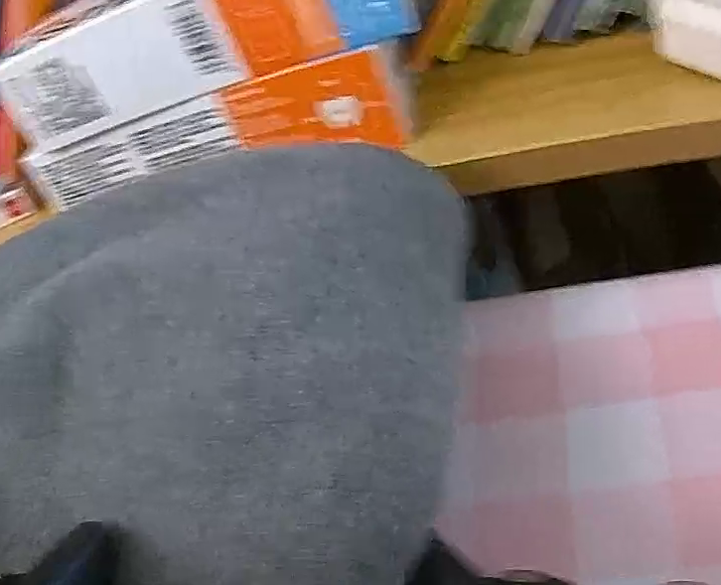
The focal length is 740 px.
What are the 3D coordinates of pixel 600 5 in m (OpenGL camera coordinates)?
(0.090, 0.106, -0.250)

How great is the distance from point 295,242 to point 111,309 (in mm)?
42

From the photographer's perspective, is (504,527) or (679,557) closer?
(679,557)

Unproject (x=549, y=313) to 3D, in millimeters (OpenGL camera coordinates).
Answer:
(59, -6, -226)

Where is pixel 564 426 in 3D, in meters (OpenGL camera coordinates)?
(0.056, -0.035, -0.194)

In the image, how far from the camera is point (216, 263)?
153mm

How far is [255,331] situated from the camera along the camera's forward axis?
0.463 feet

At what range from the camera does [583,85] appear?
9.53 inches

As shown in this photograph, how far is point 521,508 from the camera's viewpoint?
18.0 cm

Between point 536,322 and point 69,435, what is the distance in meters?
0.143

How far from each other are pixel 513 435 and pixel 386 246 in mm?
74

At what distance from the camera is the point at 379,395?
0.131m

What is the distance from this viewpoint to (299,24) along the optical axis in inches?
8.62

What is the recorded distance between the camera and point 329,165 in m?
0.169

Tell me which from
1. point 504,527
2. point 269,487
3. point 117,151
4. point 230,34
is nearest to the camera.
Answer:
point 269,487

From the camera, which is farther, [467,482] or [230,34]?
[230,34]

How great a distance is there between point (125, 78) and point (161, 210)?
0.089 metres

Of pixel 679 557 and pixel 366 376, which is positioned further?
pixel 679 557

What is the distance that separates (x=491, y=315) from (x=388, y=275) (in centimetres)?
9.2

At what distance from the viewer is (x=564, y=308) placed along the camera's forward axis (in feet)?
0.738

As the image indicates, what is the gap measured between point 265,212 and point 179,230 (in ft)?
0.066

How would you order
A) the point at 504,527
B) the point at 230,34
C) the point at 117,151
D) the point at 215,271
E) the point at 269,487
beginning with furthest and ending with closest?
1. the point at 117,151
2. the point at 230,34
3. the point at 504,527
4. the point at 215,271
5. the point at 269,487

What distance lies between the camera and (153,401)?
0.453 ft
